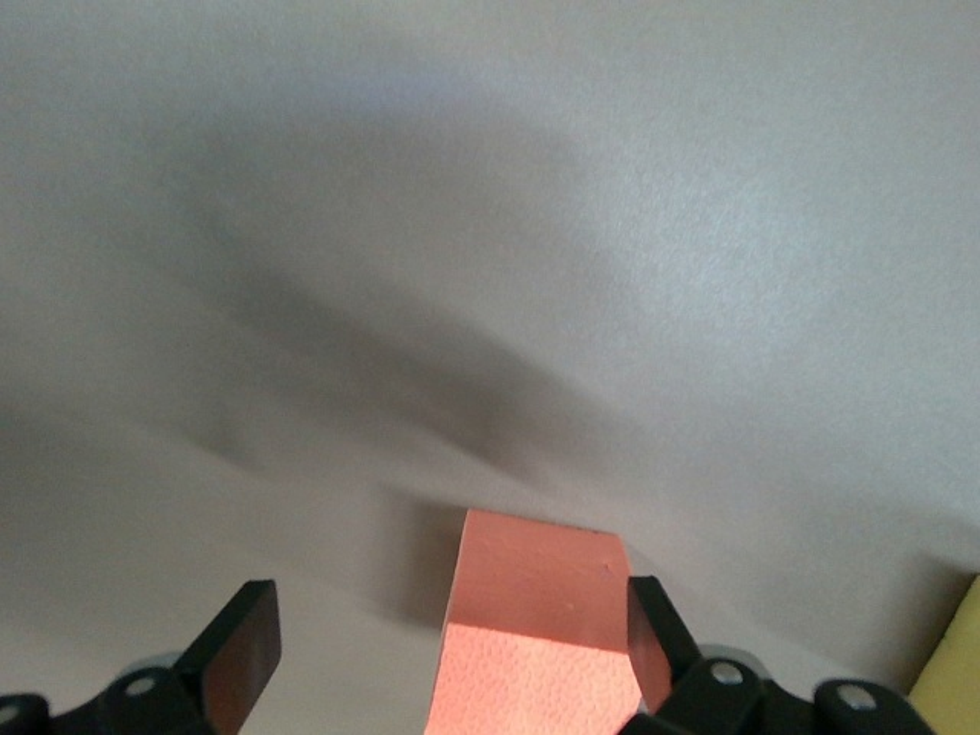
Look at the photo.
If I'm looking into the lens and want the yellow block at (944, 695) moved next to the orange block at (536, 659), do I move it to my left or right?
right
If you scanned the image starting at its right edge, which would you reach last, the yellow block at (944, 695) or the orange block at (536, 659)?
the orange block
